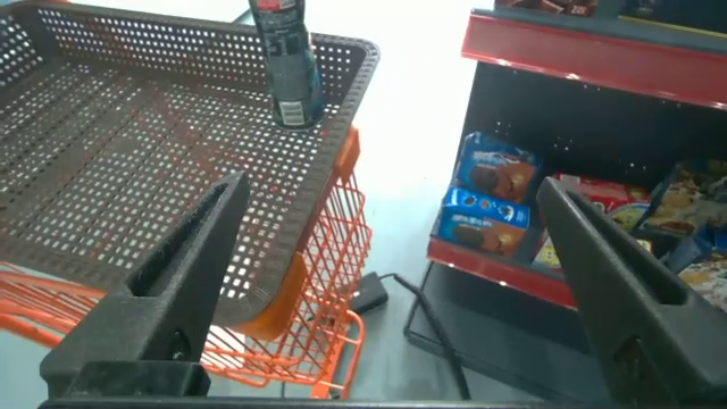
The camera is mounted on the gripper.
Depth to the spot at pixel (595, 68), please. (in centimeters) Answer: It's about 36.0cm away.
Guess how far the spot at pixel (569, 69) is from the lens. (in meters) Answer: 0.368m, roughly.
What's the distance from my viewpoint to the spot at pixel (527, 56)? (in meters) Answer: The camera is 0.370m from the spot at pixel (527, 56).
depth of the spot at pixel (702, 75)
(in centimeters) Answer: 33.6cm from the camera.
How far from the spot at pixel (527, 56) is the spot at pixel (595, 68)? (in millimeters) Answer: roughly 65mm
